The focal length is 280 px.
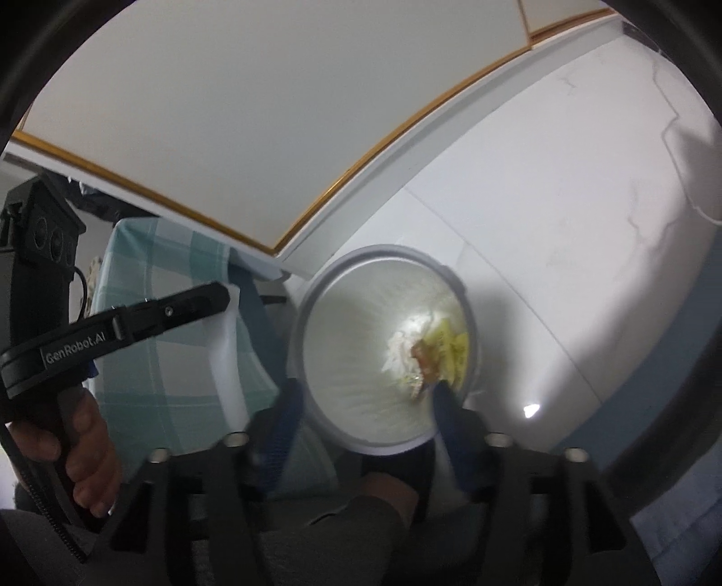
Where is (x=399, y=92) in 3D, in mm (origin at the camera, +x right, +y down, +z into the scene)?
(53, -374, 364)

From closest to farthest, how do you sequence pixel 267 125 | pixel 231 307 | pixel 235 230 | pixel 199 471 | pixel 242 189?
pixel 199 471 → pixel 231 307 → pixel 267 125 → pixel 242 189 → pixel 235 230

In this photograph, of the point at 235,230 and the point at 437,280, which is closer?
the point at 437,280

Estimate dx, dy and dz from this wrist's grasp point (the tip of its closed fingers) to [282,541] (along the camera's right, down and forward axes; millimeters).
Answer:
(-67, 141, 24)

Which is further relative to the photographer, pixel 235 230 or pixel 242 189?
pixel 235 230

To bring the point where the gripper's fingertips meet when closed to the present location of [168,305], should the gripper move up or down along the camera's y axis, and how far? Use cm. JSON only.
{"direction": "up", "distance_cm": 4.0}

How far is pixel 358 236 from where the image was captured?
0.584 meters

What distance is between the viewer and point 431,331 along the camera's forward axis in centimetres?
42.8

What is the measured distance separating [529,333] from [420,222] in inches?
11.40

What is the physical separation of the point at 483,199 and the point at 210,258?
0.517 metres

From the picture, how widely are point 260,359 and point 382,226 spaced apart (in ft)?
1.170

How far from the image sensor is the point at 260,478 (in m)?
0.066

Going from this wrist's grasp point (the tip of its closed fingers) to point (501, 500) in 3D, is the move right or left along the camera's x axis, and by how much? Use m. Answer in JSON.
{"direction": "right", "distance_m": 0.032}

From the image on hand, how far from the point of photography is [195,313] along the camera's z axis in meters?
0.134

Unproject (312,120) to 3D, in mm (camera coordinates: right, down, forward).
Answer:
(-83, -292, 345)

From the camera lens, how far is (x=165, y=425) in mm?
200

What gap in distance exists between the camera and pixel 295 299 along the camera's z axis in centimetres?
63.6

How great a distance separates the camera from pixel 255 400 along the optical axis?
309mm

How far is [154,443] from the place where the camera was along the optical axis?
176 millimetres

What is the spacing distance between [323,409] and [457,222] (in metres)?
0.396

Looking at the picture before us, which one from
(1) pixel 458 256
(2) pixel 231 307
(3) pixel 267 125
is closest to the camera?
(2) pixel 231 307

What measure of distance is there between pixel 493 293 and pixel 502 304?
2.5 centimetres

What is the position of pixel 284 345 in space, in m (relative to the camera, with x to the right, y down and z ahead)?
(-0.147, 0.060, 0.481)

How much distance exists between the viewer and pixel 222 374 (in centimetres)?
14.3

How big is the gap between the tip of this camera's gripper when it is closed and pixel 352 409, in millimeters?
208

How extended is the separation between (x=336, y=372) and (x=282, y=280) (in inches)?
15.07

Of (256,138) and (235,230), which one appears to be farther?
(235,230)
